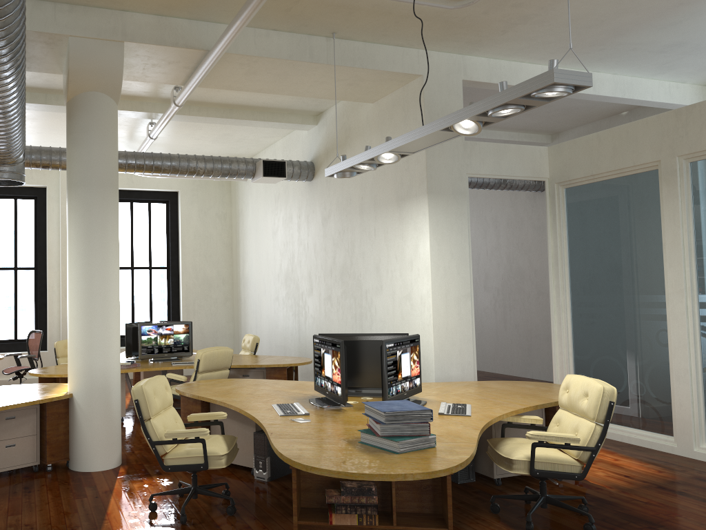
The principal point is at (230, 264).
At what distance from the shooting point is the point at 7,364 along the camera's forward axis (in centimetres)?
1187

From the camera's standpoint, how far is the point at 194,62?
6483 millimetres

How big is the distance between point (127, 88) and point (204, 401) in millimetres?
4402

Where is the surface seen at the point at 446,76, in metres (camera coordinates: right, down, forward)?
(2.51, -2.18, 7.11)

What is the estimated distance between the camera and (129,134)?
10426mm

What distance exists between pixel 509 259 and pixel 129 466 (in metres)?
9.05

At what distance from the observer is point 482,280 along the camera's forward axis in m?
12.7

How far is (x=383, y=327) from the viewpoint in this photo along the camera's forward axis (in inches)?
306

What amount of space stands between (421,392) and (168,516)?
8.33 ft

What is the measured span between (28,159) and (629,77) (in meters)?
8.05

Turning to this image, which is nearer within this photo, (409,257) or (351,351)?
(351,351)

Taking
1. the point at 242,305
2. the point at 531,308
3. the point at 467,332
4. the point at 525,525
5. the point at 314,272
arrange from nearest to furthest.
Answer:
1. the point at 525,525
2. the point at 467,332
3. the point at 314,272
4. the point at 531,308
5. the point at 242,305

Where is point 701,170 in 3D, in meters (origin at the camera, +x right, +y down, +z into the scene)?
(4.54, -0.91, 5.90)

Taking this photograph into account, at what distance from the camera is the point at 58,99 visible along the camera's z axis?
8.30 m

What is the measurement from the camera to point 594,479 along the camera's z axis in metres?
5.31

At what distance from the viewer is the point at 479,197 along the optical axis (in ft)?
41.9

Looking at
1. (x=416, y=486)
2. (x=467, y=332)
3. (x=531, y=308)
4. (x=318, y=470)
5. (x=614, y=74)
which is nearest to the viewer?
(x=318, y=470)

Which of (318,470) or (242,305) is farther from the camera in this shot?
(242,305)

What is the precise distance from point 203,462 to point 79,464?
6.39 ft

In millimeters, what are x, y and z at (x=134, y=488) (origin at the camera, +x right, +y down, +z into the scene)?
(-836, 1947, 5321)

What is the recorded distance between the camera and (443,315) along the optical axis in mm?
6911

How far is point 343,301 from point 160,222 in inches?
528

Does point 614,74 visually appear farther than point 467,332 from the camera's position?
Yes
